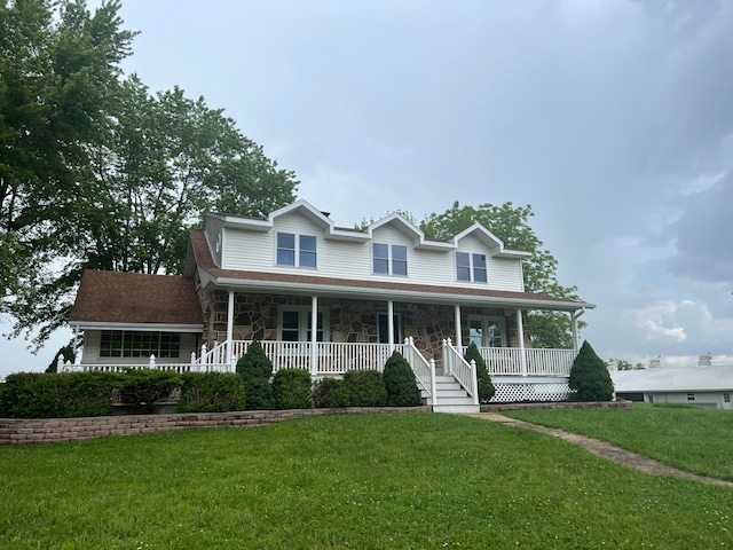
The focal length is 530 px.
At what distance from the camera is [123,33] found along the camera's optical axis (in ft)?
79.7

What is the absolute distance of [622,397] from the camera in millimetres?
40656

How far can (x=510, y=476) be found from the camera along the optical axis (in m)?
7.28

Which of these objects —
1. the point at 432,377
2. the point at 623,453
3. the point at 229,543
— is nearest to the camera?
the point at 229,543

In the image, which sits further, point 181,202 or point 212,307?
point 181,202

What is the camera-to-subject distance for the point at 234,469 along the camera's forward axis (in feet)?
25.4

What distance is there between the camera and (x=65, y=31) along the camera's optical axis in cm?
2036

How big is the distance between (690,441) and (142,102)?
89.1 ft

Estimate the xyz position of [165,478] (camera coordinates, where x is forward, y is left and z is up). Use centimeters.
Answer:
(725, 274, -277)

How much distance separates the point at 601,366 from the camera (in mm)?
17500

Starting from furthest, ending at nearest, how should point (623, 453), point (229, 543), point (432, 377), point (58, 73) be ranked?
point (58, 73) → point (432, 377) → point (623, 453) → point (229, 543)

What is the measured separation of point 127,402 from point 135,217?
14.2 metres

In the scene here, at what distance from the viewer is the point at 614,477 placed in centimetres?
738

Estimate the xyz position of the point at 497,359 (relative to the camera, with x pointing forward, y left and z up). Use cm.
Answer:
(1708, -420, -270)

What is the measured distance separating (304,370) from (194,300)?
666cm

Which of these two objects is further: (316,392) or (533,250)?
(533,250)

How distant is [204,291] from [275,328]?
9.37ft

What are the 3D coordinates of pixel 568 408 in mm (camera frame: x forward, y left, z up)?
(15555, -5902, -3896)

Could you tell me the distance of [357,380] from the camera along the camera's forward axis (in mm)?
13953

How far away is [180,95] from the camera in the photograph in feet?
92.2

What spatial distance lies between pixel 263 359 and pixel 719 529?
33.2 feet

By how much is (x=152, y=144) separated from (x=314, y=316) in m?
16.8

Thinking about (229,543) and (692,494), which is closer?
(229,543)
